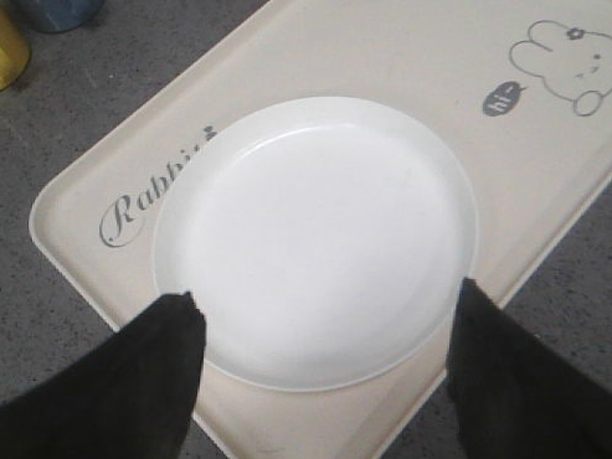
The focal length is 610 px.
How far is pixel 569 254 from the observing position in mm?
332

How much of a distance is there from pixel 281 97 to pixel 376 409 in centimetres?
21.5

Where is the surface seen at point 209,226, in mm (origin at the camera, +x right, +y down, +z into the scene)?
(-58, -2, 371)

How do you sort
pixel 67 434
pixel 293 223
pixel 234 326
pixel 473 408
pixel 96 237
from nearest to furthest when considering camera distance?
pixel 67 434
pixel 473 408
pixel 234 326
pixel 293 223
pixel 96 237

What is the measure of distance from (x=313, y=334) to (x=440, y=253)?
0.08 meters

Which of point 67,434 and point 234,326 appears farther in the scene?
point 234,326

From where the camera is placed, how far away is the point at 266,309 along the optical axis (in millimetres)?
341

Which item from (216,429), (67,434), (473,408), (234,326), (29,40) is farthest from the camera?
(29,40)

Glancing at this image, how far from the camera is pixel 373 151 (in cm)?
37.5

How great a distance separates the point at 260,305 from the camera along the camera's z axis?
34.3 cm

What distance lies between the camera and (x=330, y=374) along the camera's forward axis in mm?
315

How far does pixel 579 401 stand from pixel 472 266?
0.802 ft

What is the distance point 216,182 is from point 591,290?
223 millimetres

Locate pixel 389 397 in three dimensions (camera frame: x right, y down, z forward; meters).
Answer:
(0.042, 0.085, 0.312)

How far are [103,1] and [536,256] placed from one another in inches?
15.25

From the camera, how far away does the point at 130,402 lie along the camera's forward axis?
0.300ft

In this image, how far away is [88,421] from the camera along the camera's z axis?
0.08m

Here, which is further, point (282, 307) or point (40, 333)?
point (40, 333)

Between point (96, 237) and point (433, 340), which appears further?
point (96, 237)

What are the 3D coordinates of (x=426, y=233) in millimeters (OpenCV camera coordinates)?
(69, 2, 344)

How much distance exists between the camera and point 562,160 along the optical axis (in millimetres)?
356

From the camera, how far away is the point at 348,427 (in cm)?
30.9

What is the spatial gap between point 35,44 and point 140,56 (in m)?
0.09
